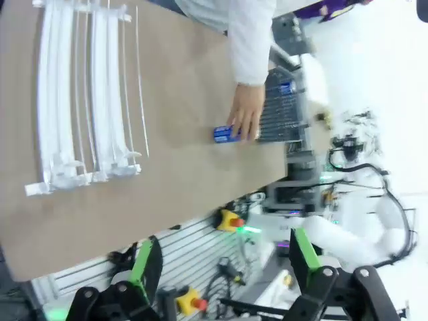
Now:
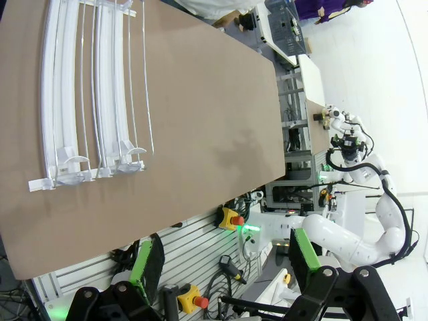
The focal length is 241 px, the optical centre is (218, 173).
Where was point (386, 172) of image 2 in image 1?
[386, 173]
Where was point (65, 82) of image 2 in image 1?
[60, 89]
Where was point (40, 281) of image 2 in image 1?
[39, 283]
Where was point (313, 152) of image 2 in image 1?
[314, 152]
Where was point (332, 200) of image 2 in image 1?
[333, 201]
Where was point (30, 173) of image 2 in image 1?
[27, 178]
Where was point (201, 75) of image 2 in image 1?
[198, 78]
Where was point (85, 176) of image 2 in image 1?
[81, 180]
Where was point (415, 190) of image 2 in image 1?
[418, 190]
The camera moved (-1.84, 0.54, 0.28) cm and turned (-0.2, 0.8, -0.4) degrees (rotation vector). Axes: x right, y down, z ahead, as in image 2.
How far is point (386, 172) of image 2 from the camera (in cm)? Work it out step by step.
Match in image 1: (386, 173)
Lens distortion: too large to triangulate
Estimated depth ≈ 90.0 cm
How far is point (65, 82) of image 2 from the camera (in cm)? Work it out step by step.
Match in image 1: (60, 89)
Lens distortion: too large to triangulate
Estimated depth ≈ 34.8 cm
